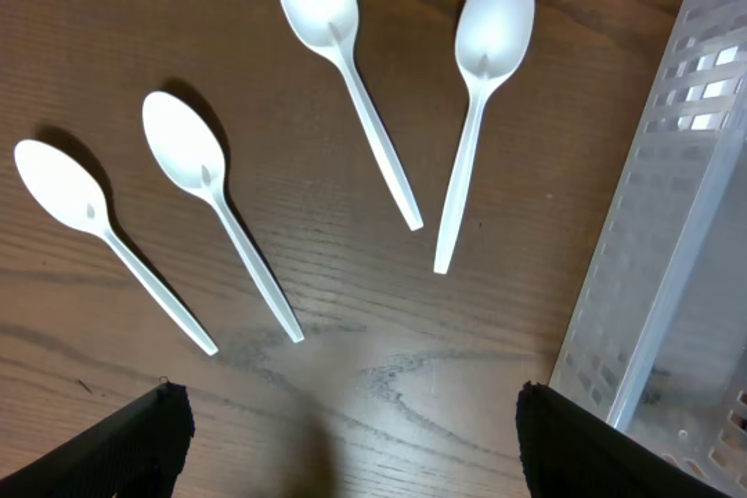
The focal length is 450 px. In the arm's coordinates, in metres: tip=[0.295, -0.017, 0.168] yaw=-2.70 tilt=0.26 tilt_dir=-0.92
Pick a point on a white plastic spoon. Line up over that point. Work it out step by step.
White plastic spoon: pixel (65, 191)
Spot straight below the gripper: (363, 245)
Offset right in the image ≈ -0.179 m
Offset up in the image ≈ 0.030 m
Image right, in the arm's axes = (cos(yaw), sin(yaw)) = (cos(-2.70), sin(-2.70)) = (-0.904, -0.427)
Image up, in the arm's axes = (-sin(yaw), cos(yaw)) = (0.427, -0.904)
Move = offset right · image right + offset up · image up = -0.179 · (-0.904, -0.427) + 0.030 · (0.427, -0.904) = (0.175, 0.049) m
Target = tip + move = (0.295, -0.017) + (0.175, 0.049) = (0.470, 0.032) m
Distance to move = √(0.175² + 0.049²) = 0.182 m
Lined up to begin with (within 0.02 m)? 0.182 ≥ 0.02, so no
